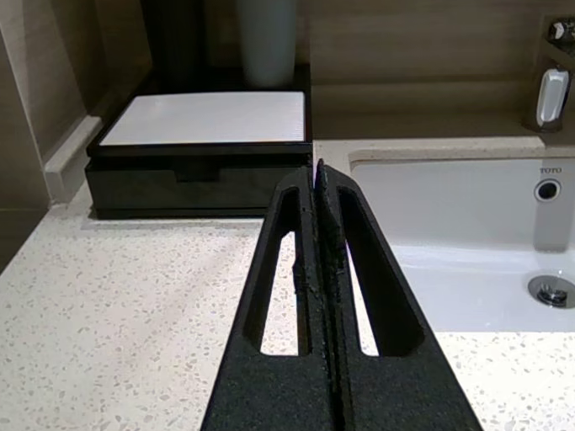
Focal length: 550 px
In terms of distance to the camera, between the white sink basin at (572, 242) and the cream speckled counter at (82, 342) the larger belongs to the white sink basin.
